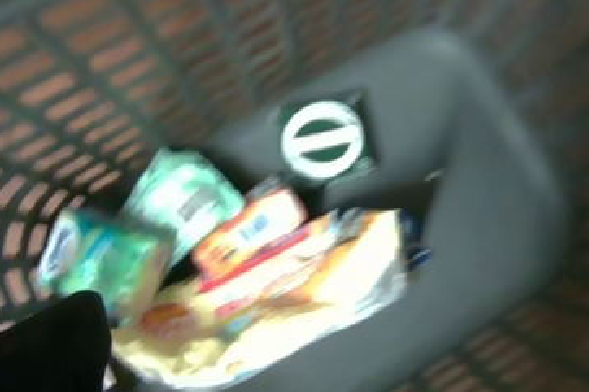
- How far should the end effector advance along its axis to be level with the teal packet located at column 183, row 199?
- 23.3 centimetres
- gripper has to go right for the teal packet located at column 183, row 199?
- no
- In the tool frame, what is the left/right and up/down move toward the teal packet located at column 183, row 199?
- 11.9 centimetres to the left, 12.5 centimetres down
